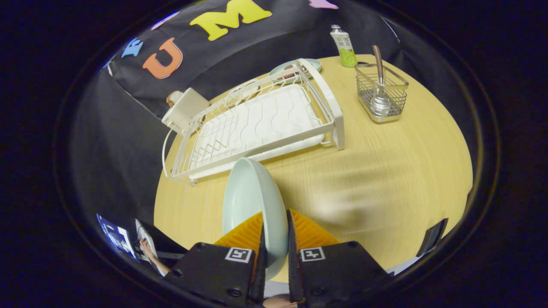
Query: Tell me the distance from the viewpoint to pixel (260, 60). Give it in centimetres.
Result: 51.7 centimetres
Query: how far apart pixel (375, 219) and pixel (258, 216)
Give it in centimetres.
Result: 17.0 centimetres
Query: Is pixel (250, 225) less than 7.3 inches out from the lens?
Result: yes
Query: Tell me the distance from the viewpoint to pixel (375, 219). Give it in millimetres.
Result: 144 millimetres
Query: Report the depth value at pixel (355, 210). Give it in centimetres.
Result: 16.6 centimetres
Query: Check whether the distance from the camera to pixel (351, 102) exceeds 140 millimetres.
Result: yes
